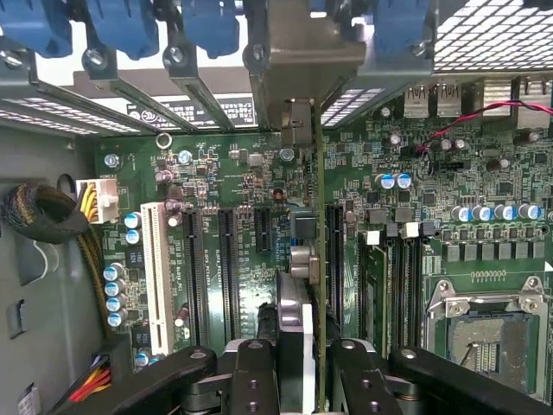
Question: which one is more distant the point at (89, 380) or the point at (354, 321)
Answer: the point at (354, 321)

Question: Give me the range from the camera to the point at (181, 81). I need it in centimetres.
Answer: 9.2 centimeters

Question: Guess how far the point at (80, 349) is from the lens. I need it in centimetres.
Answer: 18.4 centimeters

